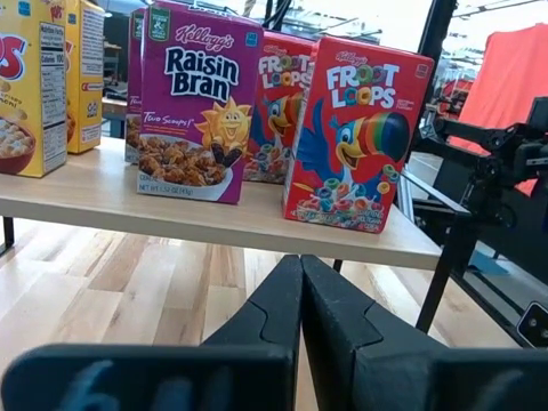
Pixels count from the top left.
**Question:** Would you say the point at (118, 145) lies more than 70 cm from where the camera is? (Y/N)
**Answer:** N

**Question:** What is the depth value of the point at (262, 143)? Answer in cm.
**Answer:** 33.6

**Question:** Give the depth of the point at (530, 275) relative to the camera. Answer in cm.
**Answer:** 340.1

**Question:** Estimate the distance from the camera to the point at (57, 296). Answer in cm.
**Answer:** 37.5

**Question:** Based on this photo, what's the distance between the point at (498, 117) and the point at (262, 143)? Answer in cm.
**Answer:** 387.3

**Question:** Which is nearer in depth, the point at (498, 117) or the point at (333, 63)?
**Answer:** point at (333, 63)

